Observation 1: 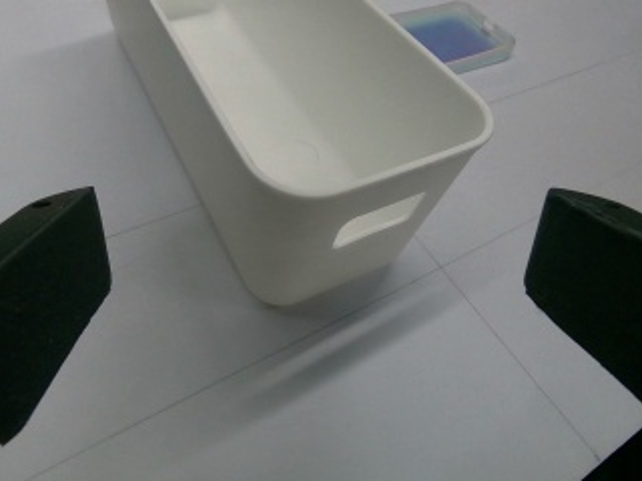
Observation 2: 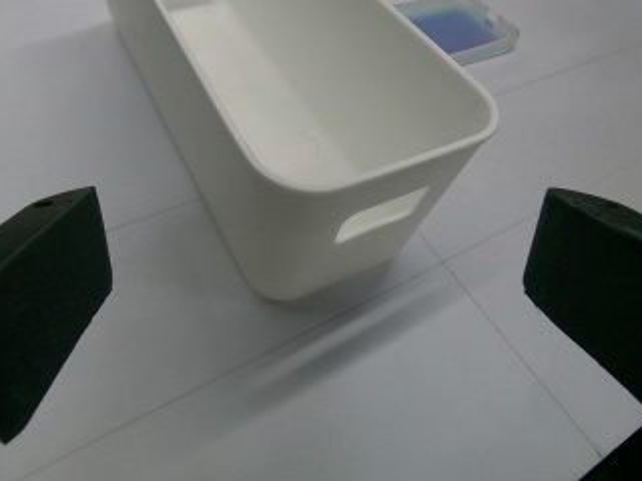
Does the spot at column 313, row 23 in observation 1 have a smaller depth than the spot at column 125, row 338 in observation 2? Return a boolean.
false
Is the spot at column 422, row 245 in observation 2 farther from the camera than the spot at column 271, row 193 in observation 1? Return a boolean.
true
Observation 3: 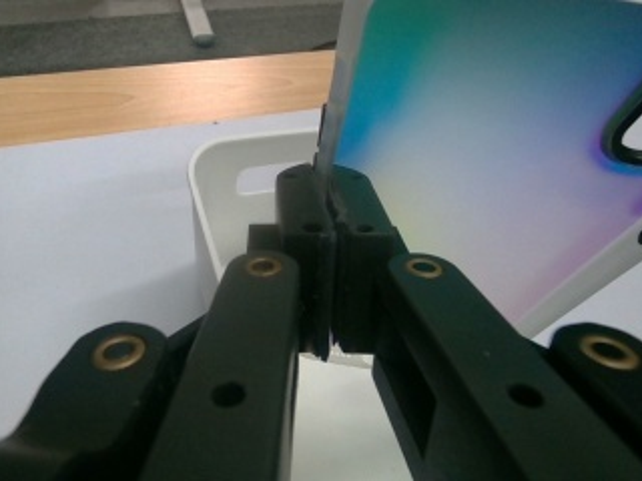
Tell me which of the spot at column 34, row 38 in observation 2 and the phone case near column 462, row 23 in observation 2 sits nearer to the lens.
the spot at column 34, row 38 in observation 2
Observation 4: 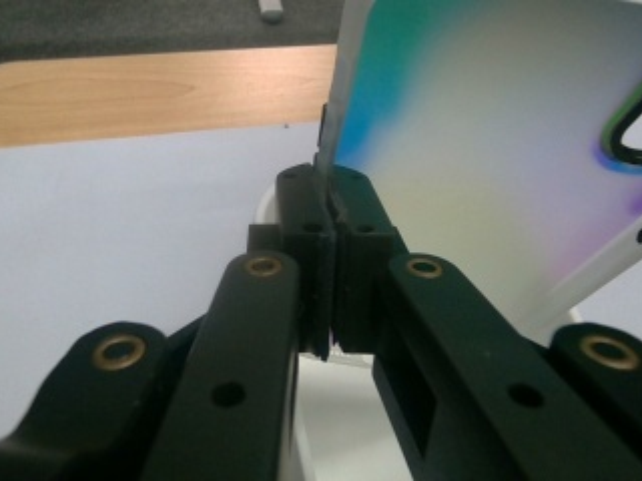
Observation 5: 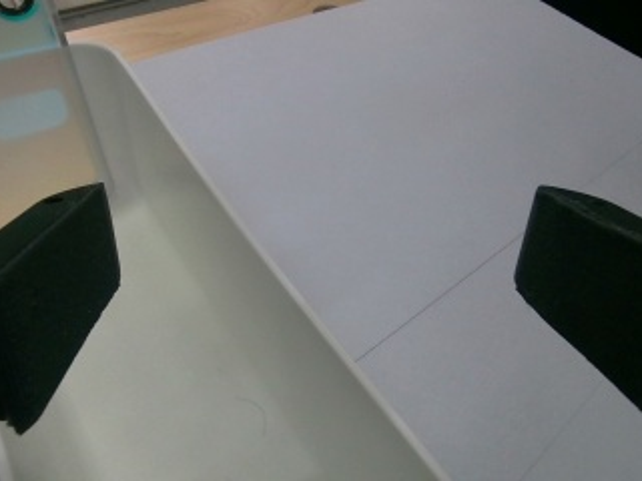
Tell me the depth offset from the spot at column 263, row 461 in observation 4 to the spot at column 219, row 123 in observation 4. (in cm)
around 25.6 centimeters
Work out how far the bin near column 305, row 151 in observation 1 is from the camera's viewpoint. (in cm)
around 27.1 centimeters
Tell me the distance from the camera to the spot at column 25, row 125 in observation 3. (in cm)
around 31.5 centimeters
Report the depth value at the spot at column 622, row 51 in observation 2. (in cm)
around 38.8 centimeters
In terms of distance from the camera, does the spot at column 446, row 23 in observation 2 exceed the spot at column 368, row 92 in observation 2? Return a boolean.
true
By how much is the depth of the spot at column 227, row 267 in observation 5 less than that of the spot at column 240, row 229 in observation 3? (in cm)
5.9 centimeters
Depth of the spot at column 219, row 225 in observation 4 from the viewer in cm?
around 24.0 centimeters
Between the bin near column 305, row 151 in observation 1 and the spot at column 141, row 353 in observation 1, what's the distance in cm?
around 15.1 centimeters
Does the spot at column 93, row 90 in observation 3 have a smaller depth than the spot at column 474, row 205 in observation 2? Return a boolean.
false
